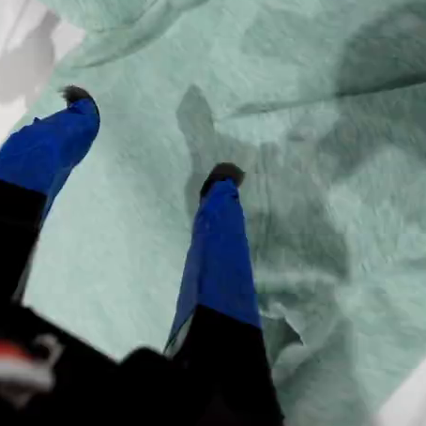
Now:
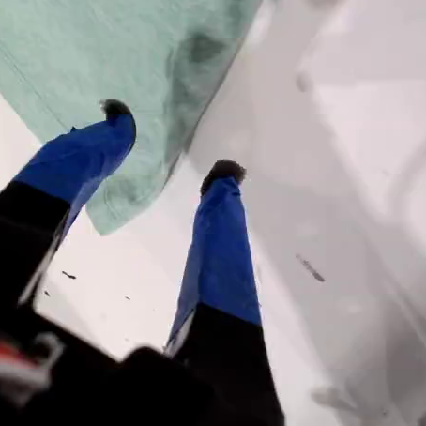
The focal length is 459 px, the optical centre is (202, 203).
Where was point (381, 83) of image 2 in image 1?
out of view
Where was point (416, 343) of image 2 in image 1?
out of view
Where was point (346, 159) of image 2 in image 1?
out of view
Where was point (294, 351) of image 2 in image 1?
out of view
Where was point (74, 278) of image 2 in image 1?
out of view
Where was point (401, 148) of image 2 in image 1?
out of view
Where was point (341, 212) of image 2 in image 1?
out of view
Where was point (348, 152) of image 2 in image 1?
out of view
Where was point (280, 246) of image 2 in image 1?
out of view
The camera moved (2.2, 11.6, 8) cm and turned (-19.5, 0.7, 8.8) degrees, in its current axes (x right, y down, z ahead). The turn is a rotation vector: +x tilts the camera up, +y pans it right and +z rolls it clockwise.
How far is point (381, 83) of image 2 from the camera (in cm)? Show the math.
In image 1: out of view, so can't triangulate
Estimated depth ≈ 16.3 cm
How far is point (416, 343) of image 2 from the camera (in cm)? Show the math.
In image 1: out of view, so can't triangulate
Estimated depth ≈ 19.8 cm
